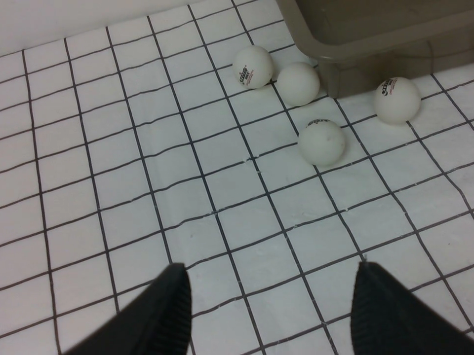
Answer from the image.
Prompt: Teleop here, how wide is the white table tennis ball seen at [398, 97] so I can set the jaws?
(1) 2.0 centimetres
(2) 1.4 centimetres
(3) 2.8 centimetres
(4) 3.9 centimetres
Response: 4

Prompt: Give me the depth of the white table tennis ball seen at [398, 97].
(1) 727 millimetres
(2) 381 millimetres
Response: 2

